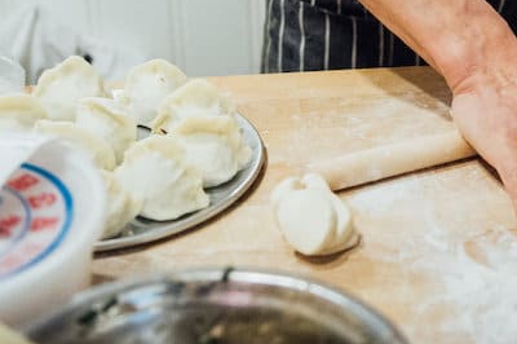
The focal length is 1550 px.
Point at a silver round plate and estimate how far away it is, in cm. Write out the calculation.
Position in the image: (199, 216)
Endpoints: (94, 252), (264, 153)
Span in the image = √((264 - 94)² + (252 - 153)²) = 197 px
Actual span ≈ 14.6 cm
Distance = focal length × actual span / span in the image = 1550 × 14.6 / 197 = 114.9 cm
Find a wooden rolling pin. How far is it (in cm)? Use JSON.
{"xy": [458, 148], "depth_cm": 124.3}
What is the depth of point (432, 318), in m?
1.068
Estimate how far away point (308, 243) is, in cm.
110.9
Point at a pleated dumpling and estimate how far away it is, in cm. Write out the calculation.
Position in the image: (162, 179)
Endpoints: (129, 149), (198, 210)
Span in the image = √((198 - 129)² + (210 - 149)²) = 92 px
Actual span ≈ 6.7 cm
Distance = focal length × actual span / span in the image = 1550 × 6.7 / 92 = 112.9 cm
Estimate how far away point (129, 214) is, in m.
1.120
